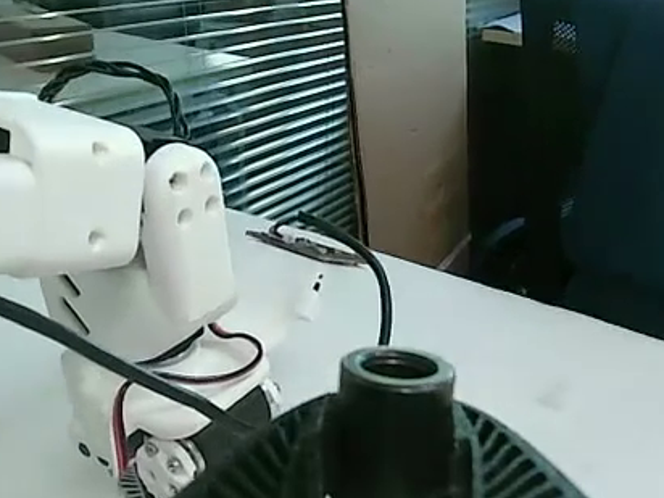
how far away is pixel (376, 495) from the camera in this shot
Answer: 12.4 cm
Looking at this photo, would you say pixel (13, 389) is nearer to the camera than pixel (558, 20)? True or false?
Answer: true
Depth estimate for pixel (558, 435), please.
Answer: 39.3 cm
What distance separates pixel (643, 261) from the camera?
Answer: 62.5 cm
